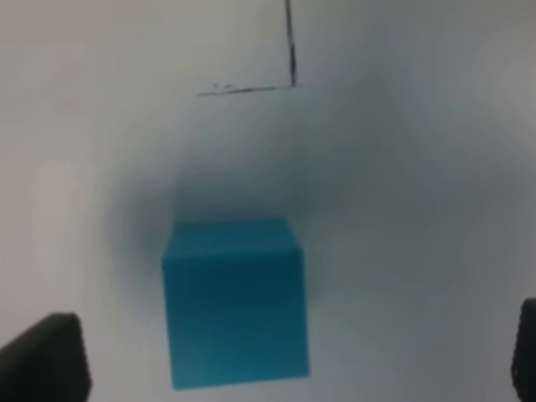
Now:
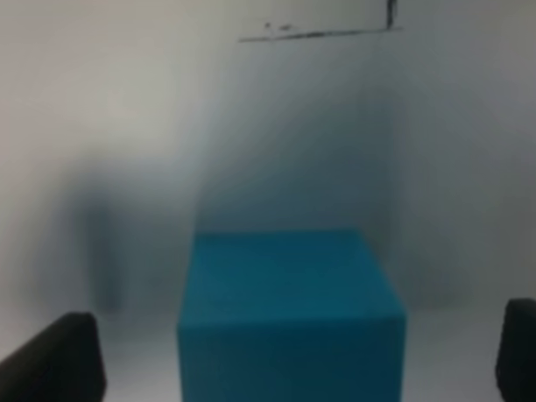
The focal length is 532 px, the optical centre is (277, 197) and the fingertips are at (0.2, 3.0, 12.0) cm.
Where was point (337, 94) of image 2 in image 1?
[264, 128]
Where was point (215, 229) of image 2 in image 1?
[188, 223]
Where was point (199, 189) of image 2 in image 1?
[175, 194]
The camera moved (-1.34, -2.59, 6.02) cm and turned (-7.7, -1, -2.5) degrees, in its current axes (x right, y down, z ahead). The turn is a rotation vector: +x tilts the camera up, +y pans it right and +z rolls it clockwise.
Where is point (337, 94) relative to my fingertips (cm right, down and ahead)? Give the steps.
In image 1: (264, 128)
Lens distortion: small
With the camera's turn undone = (264, 128) rotated by (7.7, 1, 2.5) degrees = (278, 53)
Parallax in x = 278 − 337 = -59 px
Pixels from centre = 278 − 277 = 1 px
Depth = (focal length × move right − pixels from centre × move ahead) / parallax = (532 × (-1.34) − 1 × 6.02) / (-59) = (-712.88 − 6.02) / (-59) = -718.9 / (-59) = 12.2 cm
Right of the camera = (x − centre x) × depth / focal length = (337 − 277) × 12.2 / 532 = 1.4 cm
Down from the camera = (y − centre y) × depth / focal length = (94 − 197) × 12.2 / 532 = -2.4 cm
Offset = (right, down, depth) − fingertips = (1.4, -2.4, 12.2) − (0.2, 3.0, 12.0) = (1.2, -5.4, 0.2) cm
Between the fingers? no
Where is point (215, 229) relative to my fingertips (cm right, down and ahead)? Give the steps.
In image 1: (188, 223)
Lens distortion: small
With the camera's turn undone = (188, 223) rotated by (7.7, 1, 2.5) degrees = (198, 148)
Parallax in y = 148 − 229 = -81 px
Pixels from centre = 148 − 197 = -49 px
Depth = (focal length × move down − pixels from centre × move ahead) / parallax = (532 × (-2.59) − (-49) × 6.02) / (-81) = (-1377.88 − (-294.98)) / (-81) = -1082.9 / (-81) = 13.4 cm
Right of the camera = (x − centre x) × depth / focal length = (215 − 277) × 13.4 / 532 = -1.6 cm
Down from the camera = (y − centre y) × depth / focal length = (229 − 197) × 13.4 / 532 = 0.8 cm
Offset = (right, down, depth) − fingertips = (-1.6, 0.8, 13.4) − (0.2, 3.0, 12.0) = (-1.8, -2.2, 1.4) cm
Between the fingers? no
